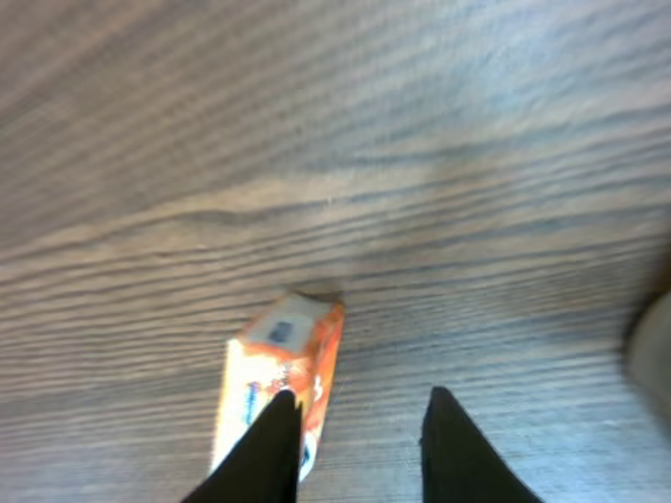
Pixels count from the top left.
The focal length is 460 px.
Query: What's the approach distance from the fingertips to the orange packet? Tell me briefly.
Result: Close to 3.4 centimeters.
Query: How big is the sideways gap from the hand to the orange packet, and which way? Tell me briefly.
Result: 1.9 centimeters left, roughly.
